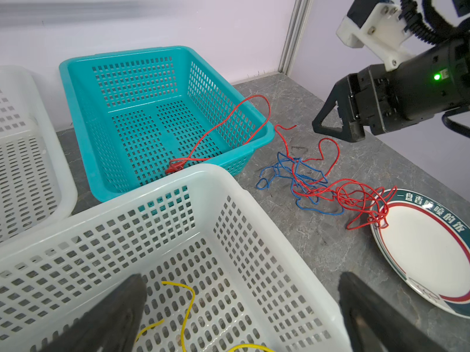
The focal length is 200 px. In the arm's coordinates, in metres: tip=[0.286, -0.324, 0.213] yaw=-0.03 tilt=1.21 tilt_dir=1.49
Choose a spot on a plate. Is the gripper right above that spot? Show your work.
Plate: at (431, 247)
Spot straight below the gripper: (216, 336)
Offset right in the picture ≈ 0.363 m
Offset up in the picture ≈ 0.112 m
Picture right, in the arm's axes = (cos(yaw), sin(yaw)) = (cos(-0.03), sin(-0.03)) = (1.000, -0.030)
Picture up, in the arm's axes = (-sin(yaw), cos(yaw)) = (0.030, 1.000)
Move = offset right × picture right + offset up × picture up = 0.363 × (1.000, -0.030) + 0.112 × (0.030, 1.000) = (0.366, 0.101) m
Target = tip + move = (0.286, -0.324) + (0.366, 0.101) = (0.652, -0.223) m
Length of the move = √(0.366² + 0.101²) = 0.380 m
Lined up (within 0.02 m)? 0.380 ≥ 0.02, so no
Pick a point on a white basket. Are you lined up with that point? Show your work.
White basket: at (11, 176)
Spot straight below the gripper: (216, 336)
Offset right in the picture ≈ -0.345 m
Offset up in the picture ≈ 0.194 m
Picture right, in the arm's axes = (cos(yaw), sin(yaw)) = (cos(-0.03), sin(-0.03)) = (1.000, -0.030)
Picture up, in the arm's axes = (-sin(yaw), cos(yaw)) = (0.030, 1.000)
Move = offset right × picture right + offset up × picture up = -0.345 × (1.000, -0.030) + 0.194 × (0.030, 1.000) = (-0.339, 0.204) m
Target = tip + move = (0.286, -0.324) + (-0.339, 0.204) = (-0.053, -0.120) m
Length of the move = √((-0.339)² + 0.204²) = 0.396 m
Lined up (within 0.02 m)? 0.396 ≥ 0.02, so no
